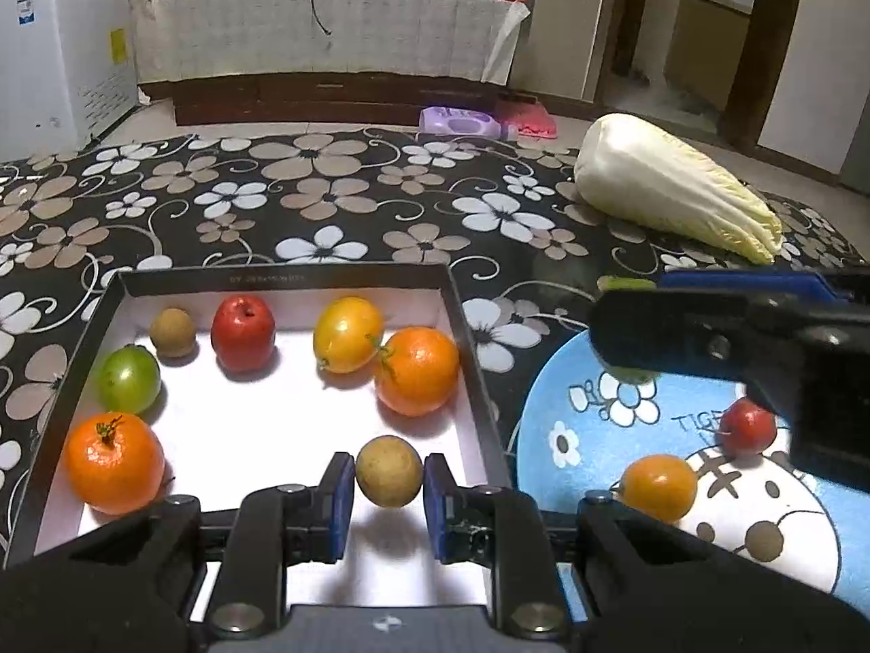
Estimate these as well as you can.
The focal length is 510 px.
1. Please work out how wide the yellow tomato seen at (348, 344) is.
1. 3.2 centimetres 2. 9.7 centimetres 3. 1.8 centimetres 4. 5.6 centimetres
1.
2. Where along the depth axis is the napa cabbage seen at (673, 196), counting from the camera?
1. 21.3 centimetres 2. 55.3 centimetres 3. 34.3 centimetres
3.
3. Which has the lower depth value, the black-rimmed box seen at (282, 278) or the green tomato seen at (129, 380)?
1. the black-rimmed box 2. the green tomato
2.
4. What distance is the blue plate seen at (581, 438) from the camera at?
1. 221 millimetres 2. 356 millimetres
1.
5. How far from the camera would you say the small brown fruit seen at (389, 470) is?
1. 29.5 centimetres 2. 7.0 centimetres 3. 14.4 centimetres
3.
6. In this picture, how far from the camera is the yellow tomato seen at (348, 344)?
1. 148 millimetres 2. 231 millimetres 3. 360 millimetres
2.
